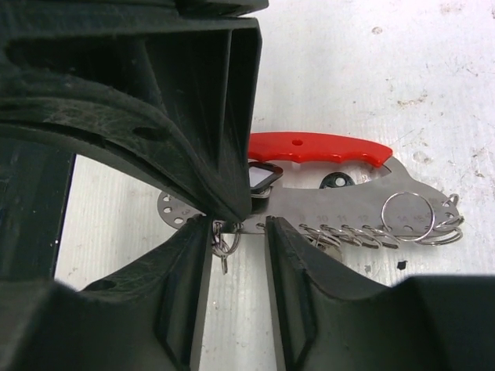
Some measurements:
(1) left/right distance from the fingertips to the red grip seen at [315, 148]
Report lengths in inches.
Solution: From here, 1.8 inches right.
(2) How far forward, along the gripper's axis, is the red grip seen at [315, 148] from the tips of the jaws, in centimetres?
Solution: About 6.6 centimetres.
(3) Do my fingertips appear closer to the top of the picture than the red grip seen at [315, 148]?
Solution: No.
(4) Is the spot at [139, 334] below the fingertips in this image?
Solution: Yes.
